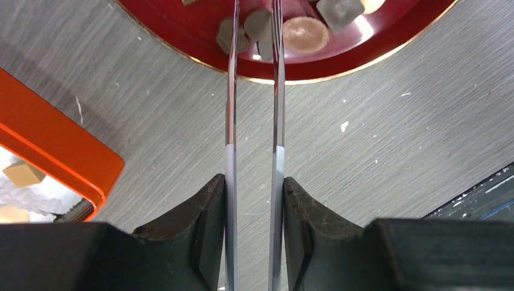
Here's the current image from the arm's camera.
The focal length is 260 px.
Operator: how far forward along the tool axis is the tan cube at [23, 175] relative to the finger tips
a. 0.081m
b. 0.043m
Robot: b. 0.043m
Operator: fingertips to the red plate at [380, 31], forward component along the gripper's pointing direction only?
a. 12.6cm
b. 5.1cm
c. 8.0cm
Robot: a. 12.6cm
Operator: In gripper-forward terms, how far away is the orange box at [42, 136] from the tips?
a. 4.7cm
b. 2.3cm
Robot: a. 4.7cm
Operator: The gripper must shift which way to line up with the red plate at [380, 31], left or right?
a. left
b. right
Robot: b. right
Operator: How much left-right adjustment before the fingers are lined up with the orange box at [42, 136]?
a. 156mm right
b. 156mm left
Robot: b. 156mm left
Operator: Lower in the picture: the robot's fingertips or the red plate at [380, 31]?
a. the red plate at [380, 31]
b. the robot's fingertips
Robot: b. the robot's fingertips
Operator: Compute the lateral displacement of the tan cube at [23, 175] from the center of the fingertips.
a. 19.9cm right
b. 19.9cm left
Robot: b. 19.9cm left
